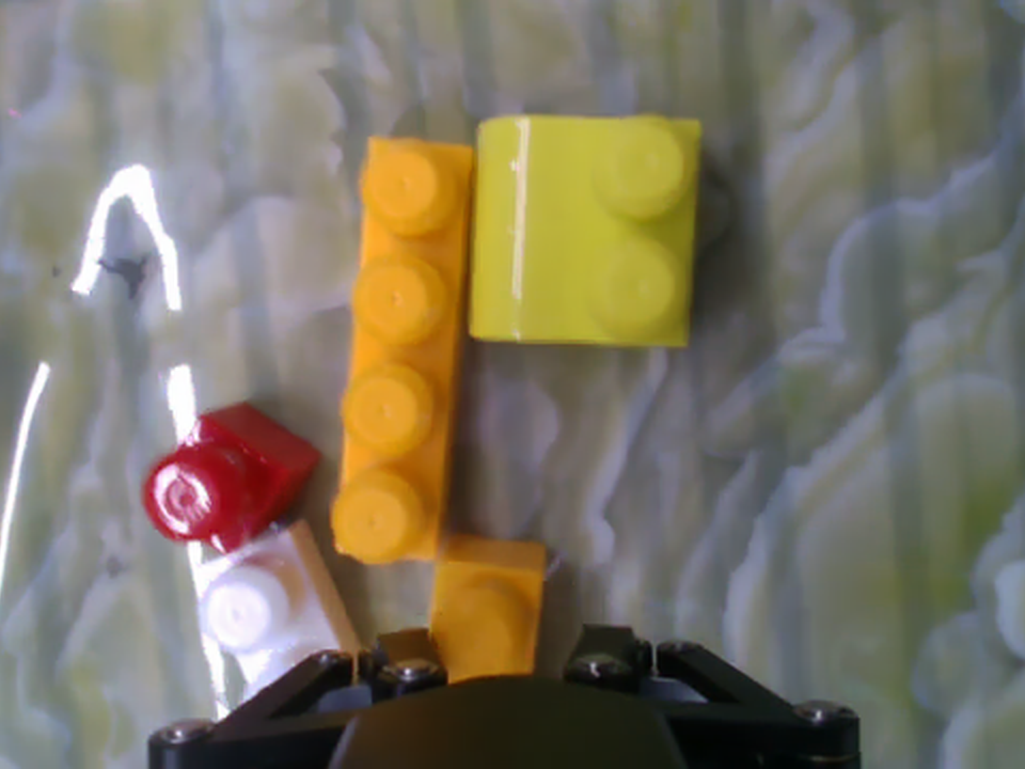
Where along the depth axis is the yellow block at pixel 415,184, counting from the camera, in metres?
It's roughly 0.263 metres from the lens.
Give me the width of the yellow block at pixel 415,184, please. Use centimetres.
3.0 centimetres or so.
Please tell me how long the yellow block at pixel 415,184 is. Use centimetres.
Roughly 11.6 centimetres.
